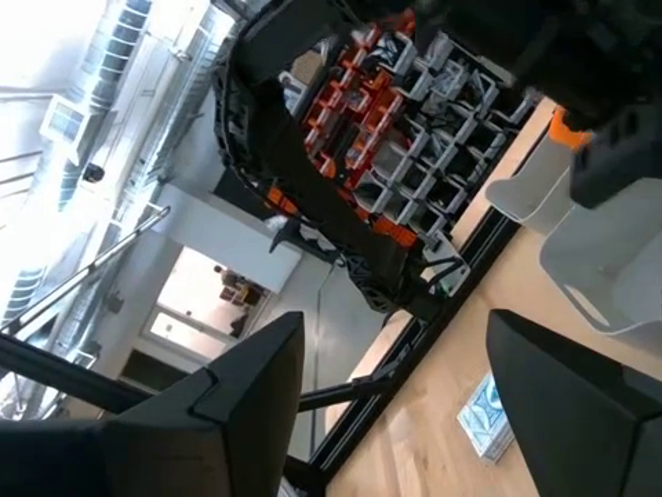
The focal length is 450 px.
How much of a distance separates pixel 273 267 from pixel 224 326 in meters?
0.839

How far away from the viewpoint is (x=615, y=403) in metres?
0.059

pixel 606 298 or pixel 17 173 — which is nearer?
pixel 606 298

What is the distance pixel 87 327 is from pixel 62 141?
2012 millimetres

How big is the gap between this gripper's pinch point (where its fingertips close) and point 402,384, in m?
0.601

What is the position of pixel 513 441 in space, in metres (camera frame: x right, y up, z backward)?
(0.176, -0.185, -0.418)

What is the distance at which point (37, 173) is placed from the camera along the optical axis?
394.6 centimetres

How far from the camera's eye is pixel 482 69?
2.005m

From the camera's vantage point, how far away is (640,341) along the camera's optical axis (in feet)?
0.918

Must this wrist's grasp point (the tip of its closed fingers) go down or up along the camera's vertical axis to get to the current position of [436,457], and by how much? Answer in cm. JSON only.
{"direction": "down", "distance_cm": 22.5}

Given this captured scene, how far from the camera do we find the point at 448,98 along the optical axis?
2.049 m

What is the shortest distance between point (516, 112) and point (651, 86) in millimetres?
2010

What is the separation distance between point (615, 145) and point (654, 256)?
0.675ft

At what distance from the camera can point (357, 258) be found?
0.586 m

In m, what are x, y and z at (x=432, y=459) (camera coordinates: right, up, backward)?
(0.120, -0.249, -0.519)

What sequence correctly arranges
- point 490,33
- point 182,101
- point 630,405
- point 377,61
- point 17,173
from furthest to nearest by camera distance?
point 182,101 → point 17,173 → point 377,61 → point 490,33 → point 630,405

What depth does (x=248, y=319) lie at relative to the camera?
194.32 inches

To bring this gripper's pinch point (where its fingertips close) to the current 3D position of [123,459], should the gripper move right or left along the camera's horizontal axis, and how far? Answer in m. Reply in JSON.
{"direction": "left", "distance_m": 0.033}

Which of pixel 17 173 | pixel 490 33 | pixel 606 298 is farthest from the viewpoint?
pixel 17 173

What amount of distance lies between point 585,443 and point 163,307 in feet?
16.884

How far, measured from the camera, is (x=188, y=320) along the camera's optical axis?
4872mm

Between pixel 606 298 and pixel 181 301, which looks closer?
pixel 606 298

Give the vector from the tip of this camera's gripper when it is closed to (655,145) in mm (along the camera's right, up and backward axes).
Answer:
(144, 70, -102)

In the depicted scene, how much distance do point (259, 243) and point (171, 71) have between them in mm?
1933

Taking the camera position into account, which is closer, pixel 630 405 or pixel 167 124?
pixel 630 405

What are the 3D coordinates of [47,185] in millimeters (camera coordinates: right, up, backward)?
(-2456, 544, -3954)

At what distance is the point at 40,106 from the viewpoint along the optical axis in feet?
12.029
